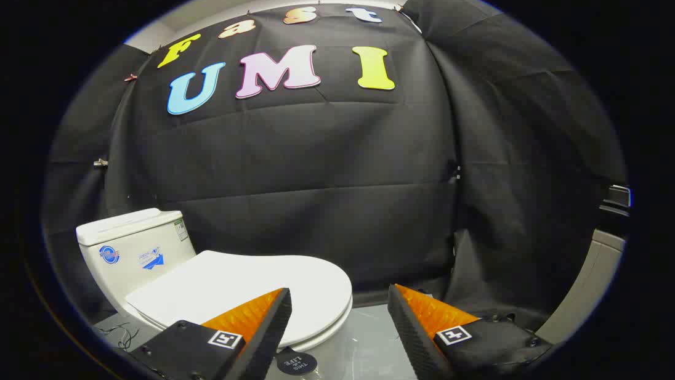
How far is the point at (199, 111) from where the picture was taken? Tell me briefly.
I'd estimate 26.4 in.
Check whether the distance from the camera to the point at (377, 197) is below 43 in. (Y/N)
Y.
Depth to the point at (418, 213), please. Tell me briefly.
Approximately 30.7 in.
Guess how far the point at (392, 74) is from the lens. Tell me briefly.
Roughly 29.2 in from the viewpoint.
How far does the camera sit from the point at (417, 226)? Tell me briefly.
Somewhere near 30.8 in.
